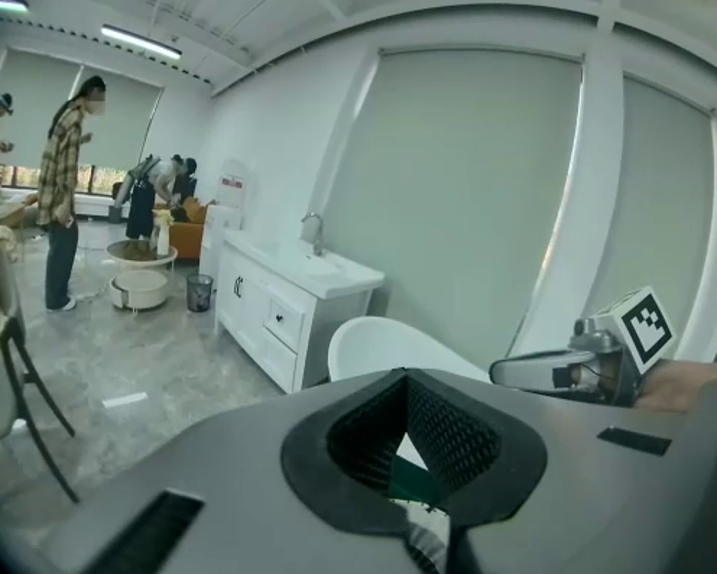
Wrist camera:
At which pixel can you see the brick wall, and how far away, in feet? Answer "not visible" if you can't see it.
not visible
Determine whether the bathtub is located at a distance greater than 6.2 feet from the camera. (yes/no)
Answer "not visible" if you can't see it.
No
